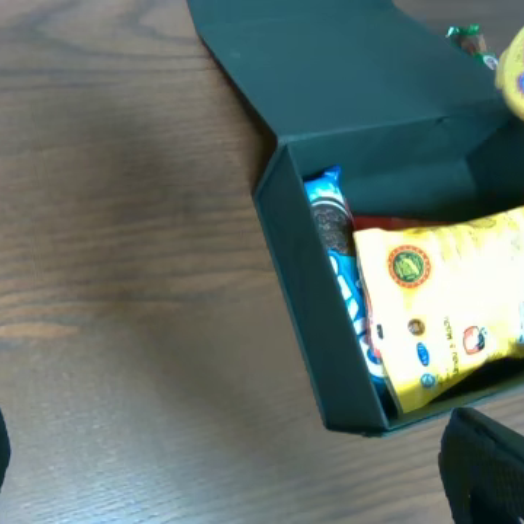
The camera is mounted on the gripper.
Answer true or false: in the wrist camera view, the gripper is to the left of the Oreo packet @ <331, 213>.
true

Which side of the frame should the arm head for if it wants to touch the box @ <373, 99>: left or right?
right

